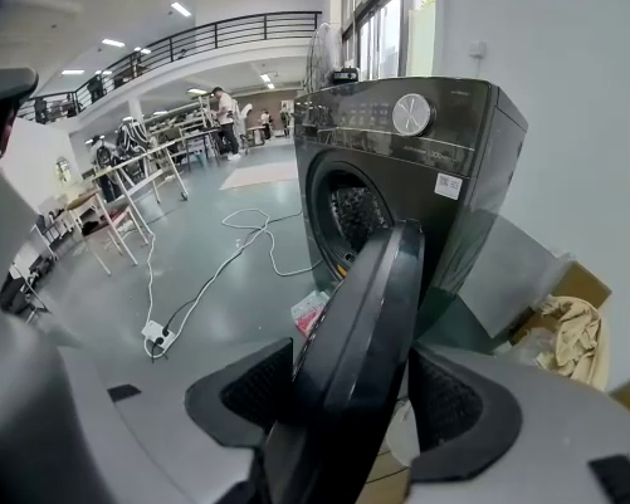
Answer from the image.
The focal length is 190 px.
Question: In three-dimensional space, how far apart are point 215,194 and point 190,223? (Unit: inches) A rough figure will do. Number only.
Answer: 29

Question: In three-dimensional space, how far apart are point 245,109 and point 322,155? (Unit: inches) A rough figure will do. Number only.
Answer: 182

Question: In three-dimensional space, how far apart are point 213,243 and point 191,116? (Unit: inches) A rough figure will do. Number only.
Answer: 218

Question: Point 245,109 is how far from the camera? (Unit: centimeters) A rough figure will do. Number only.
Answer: 368

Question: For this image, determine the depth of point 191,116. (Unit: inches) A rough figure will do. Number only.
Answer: 173

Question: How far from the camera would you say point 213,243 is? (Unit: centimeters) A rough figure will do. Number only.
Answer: 147

